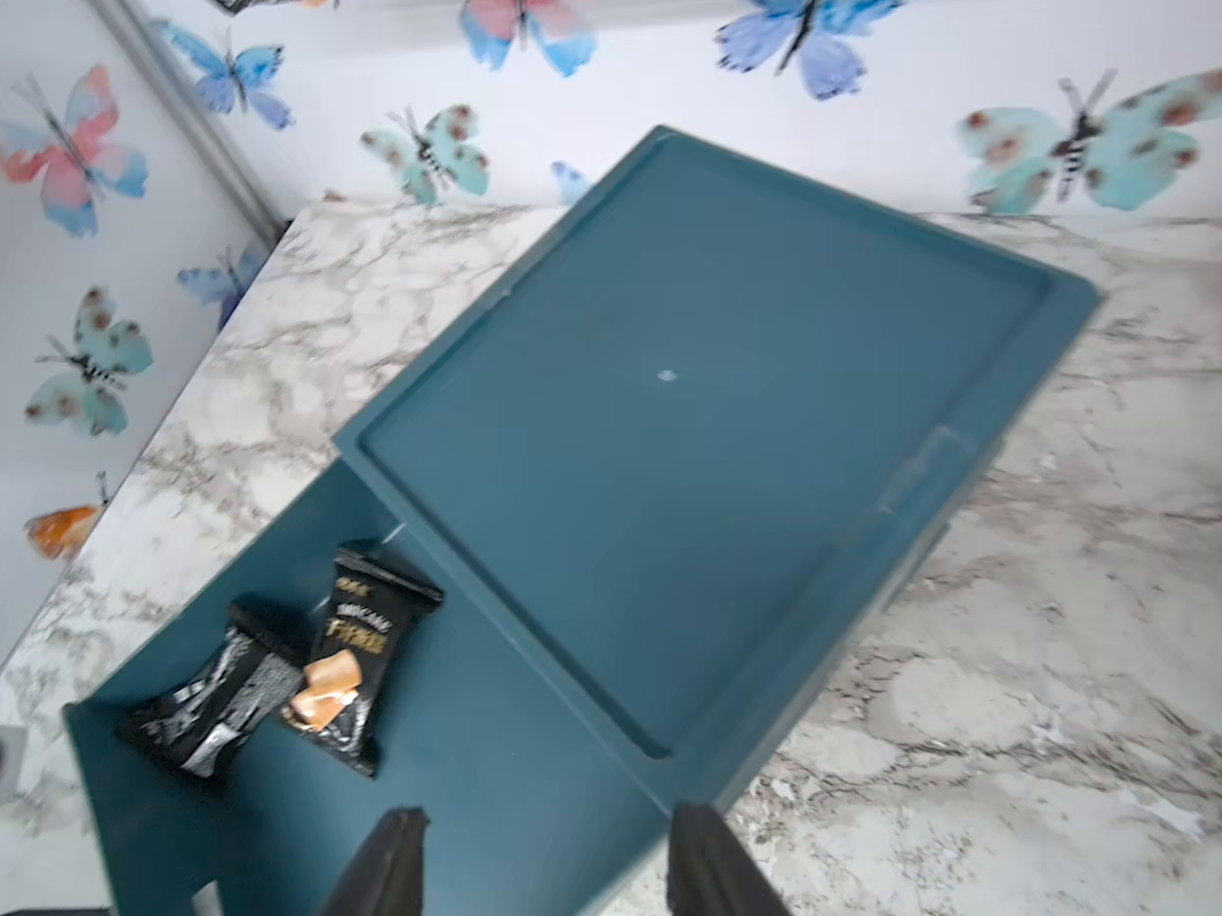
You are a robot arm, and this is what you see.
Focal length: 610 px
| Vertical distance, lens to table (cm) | 40.2 |
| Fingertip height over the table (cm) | 29.7 |
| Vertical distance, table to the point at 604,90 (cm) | 10.1 |
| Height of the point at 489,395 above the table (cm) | 22.2 |
